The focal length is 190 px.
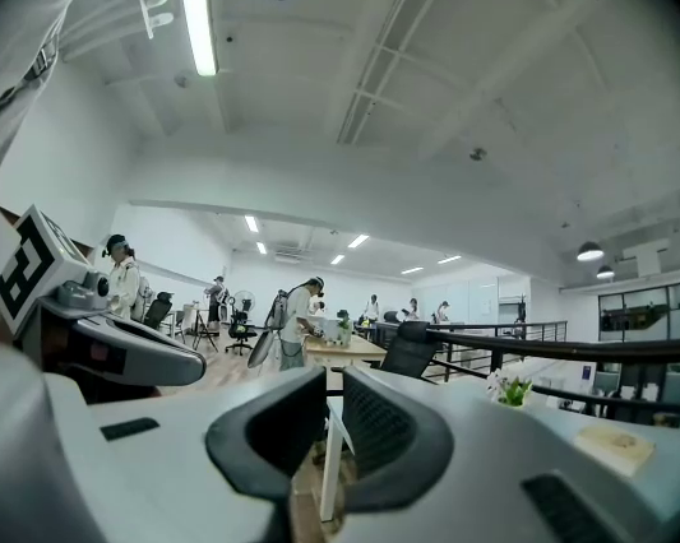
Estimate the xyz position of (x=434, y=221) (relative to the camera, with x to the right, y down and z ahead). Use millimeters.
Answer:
(1395, -745, 2643)

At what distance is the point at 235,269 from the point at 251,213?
3383 millimetres

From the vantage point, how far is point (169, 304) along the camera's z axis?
214.1cm

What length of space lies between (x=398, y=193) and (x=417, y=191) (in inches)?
13.38

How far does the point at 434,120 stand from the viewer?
1.916 meters

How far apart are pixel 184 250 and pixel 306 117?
381.8 cm

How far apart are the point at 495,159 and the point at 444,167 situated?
829 mm

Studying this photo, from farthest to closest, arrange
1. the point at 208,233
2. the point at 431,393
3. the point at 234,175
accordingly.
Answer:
1. the point at 208,233
2. the point at 234,175
3. the point at 431,393

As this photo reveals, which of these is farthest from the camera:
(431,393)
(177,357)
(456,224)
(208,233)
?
(208,233)

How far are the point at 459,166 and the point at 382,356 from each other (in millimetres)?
3088

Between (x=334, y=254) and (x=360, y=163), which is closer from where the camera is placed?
(x=360, y=163)

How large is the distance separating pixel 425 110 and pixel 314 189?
172.9cm

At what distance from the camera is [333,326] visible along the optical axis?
1946 mm

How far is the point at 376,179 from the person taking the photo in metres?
2.460

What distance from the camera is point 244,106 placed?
5.873 feet

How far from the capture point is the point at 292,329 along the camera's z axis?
2.010m

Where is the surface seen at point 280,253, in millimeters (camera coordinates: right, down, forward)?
(-1614, -503, 5024)

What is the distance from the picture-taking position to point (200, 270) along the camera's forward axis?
4.386 meters

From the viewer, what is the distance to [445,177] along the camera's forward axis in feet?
8.981

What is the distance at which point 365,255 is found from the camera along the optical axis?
4.963 metres

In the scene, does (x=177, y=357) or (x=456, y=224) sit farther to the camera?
(x=456, y=224)

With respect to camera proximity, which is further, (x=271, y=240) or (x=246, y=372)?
(x=271, y=240)

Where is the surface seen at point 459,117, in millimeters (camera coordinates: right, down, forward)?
(1510, -1923, 1803)
